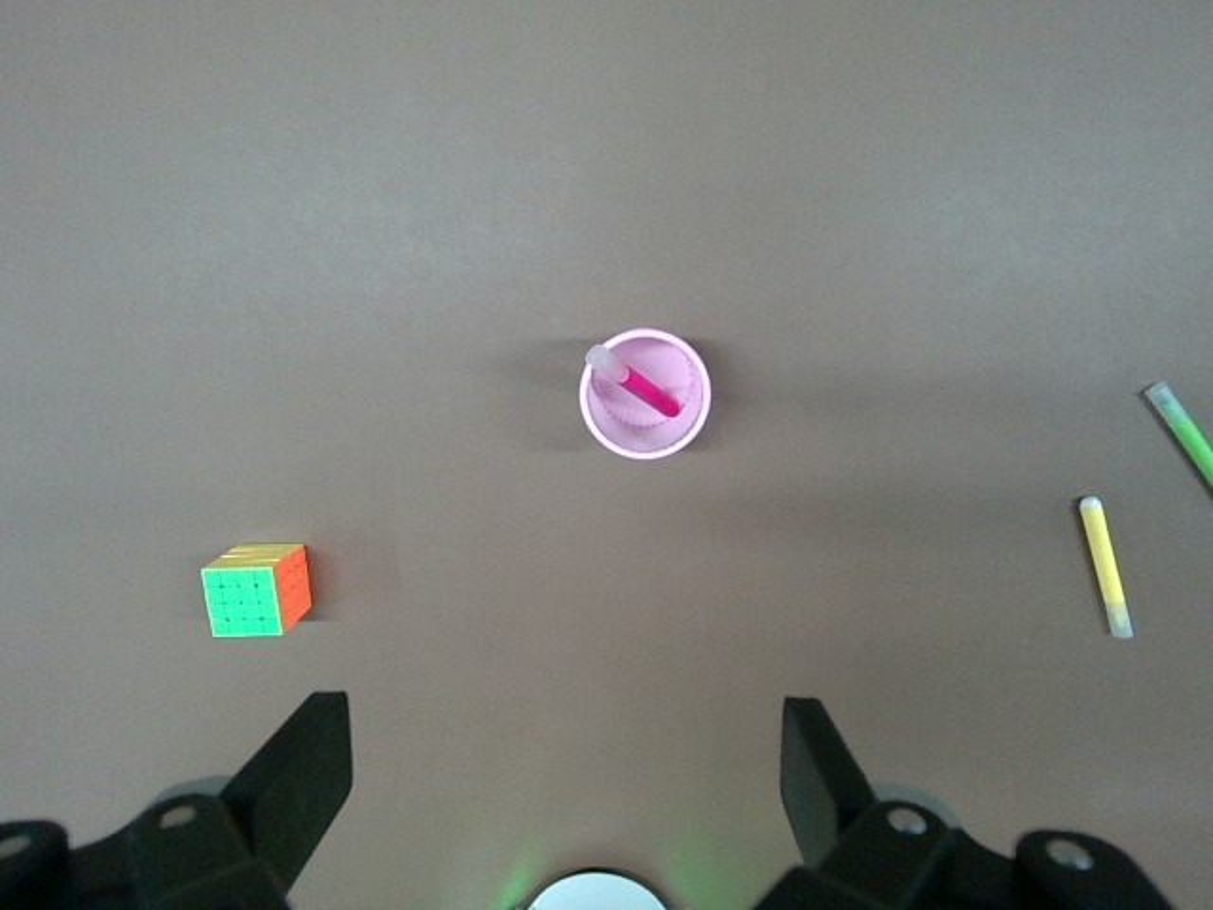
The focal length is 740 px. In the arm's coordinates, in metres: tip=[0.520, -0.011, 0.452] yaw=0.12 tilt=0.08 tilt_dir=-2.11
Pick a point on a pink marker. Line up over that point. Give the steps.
Pink marker: pixel (599, 359)
Where the gripper would land: (626, 455)
Offset right in the image ≈ -0.013 m
Offset up in the image ≈ 0.081 m
Image right, in the arm's axes = (cos(yaw), sin(yaw)) = (cos(0.12), sin(0.12)) = (0.993, 0.120)
Image up, in the arm's axes = (-sin(yaw), cos(yaw)) = (-0.120, 0.993)
Move = offset right × image right + offset up × image up = -0.013 × (0.993, 0.120) + 0.081 × (-0.120, 0.993) = (-0.023, 0.079) m
New position = tip + move = (0.520, -0.011) + (-0.023, 0.079) = (0.497, 0.068) m
Length of the move = √((-0.023)² + 0.079²) = 0.082 m
Already lined up (within 0.02 m)? 0.082 ≥ 0.02, so no
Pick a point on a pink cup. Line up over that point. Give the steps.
Pink cup: pixel (664, 361)
Where the gripper would land: (626, 455)
Offset right in the image ≈ 0.032 m
Offset up in the image ≈ 0.078 m
Image right, in the arm's axes = (cos(yaw), sin(yaw)) = (cos(0.12), sin(0.12)) = (0.993, 0.120)
Image up, in the arm's axes = (-sin(yaw), cos(yaw)) = (-0.120, 0.993)
Move = offset right × image right + offset up × image up = 0.032 × (0.993, 0.120) + 0.078 × (-0.120, 0.993) = (0.022, 0.081) m
New position = tip + move = (0.520, -0.011) + (0.022, 0.081) = (0.542, 0.070) m
Length of the move = √(0.022² + 0.081²) = 0.084 m
Already lined up (within 0.02 m)? 0.084 ≥ 0.02, so no
